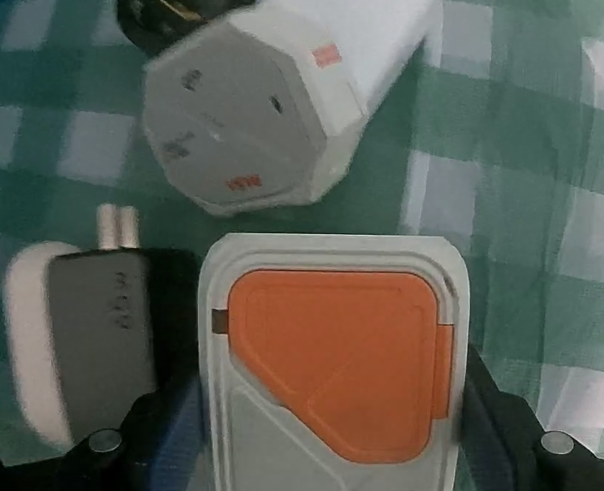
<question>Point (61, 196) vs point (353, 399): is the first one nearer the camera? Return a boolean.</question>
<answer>false</answer>
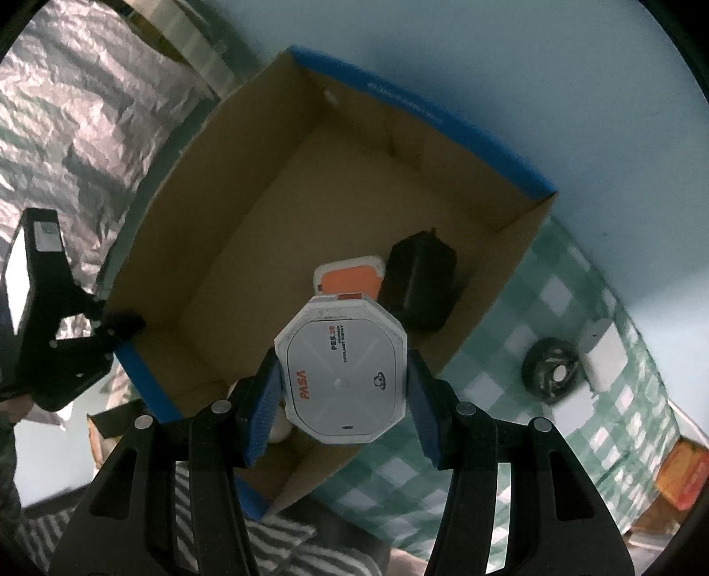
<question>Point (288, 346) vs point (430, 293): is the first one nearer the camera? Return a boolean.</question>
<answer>true</answer>
